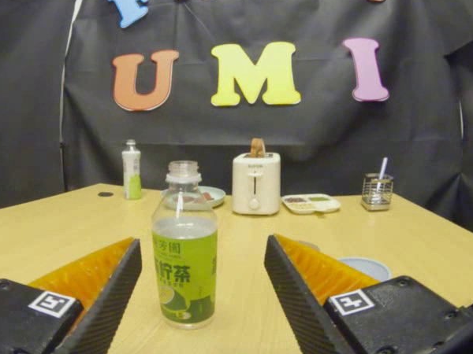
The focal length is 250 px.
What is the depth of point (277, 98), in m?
0.904
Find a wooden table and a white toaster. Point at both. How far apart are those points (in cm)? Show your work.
Wooden table: at (24, 237), depth ≈ 35.9 cm
White toaster: at (255, 184), depth ≈ 61.0 cm
Offset in the image plane ≈ 48.1 cm
Depth offset = 61.0 - 35.9 = 25.1 cm
Total distance = √(offset in the image plane² + depth offset²) = √(48.1² + 25.1²) = 54.3 cm
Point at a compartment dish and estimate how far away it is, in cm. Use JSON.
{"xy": [312, 204], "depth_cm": 62.0}
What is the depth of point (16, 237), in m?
0.344
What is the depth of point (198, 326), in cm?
19.1
